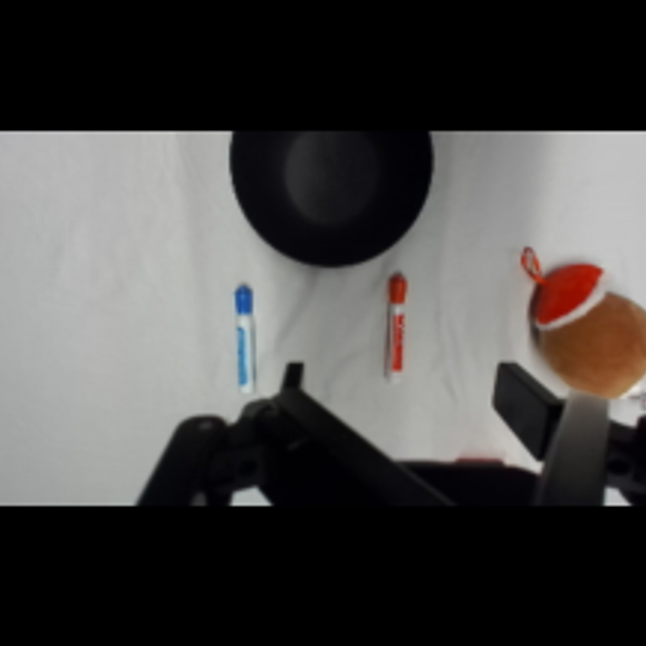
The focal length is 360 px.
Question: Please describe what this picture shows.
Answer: The picture shows a robot gripper above a white cloth on which lie a blue-capped marker, a red-capped marker, a round black bowl-like object and a brown plush object with a red and white top.

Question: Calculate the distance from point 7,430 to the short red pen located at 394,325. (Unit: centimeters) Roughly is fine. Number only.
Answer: 48

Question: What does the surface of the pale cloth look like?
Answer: The cloth is plain, with soft wrinkles and creases.

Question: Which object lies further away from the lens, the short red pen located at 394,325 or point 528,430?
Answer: short red pen located at 394,325

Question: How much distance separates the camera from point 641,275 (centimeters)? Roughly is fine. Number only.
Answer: 39

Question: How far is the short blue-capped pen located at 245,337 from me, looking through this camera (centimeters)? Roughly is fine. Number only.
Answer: 40

